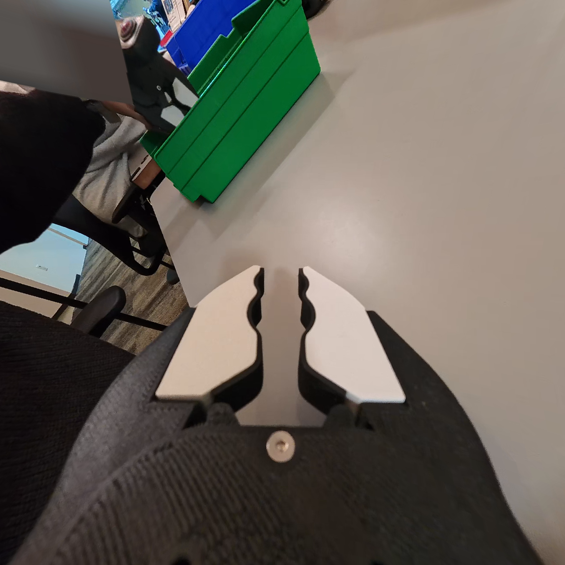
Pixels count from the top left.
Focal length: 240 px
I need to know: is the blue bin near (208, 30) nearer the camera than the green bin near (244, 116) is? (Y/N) N.
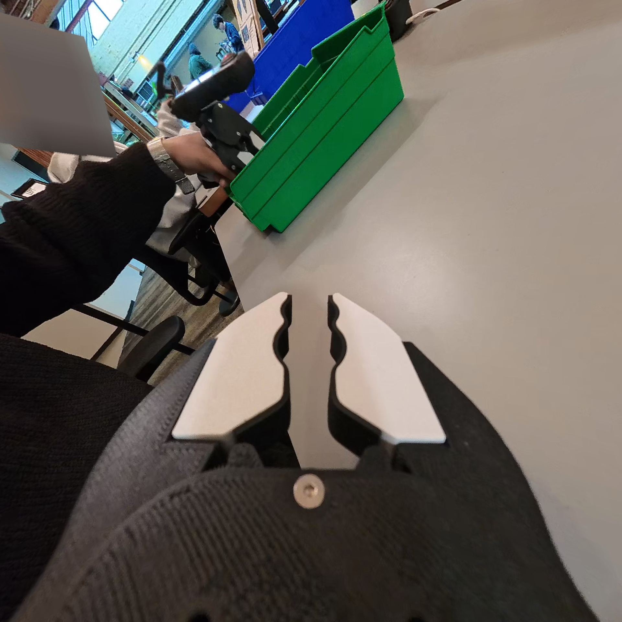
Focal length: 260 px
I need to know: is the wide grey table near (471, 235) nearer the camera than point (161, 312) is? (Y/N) Y.
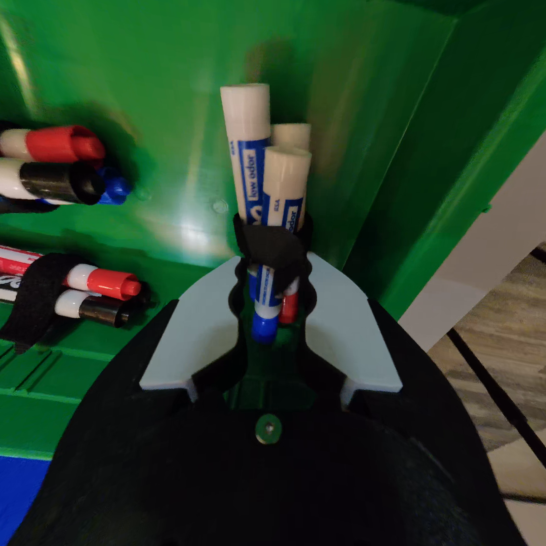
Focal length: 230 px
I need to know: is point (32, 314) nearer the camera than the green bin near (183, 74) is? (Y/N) N.
